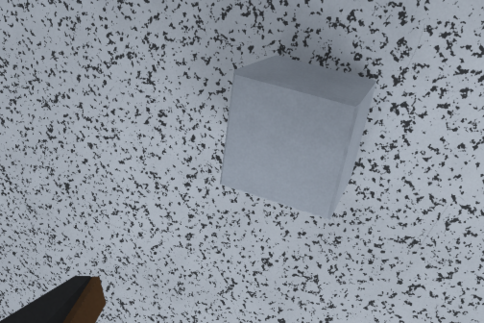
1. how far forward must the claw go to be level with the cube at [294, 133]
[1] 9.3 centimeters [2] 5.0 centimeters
2
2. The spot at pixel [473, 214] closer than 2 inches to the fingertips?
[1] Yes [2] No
2
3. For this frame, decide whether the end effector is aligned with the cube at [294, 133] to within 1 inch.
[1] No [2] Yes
2
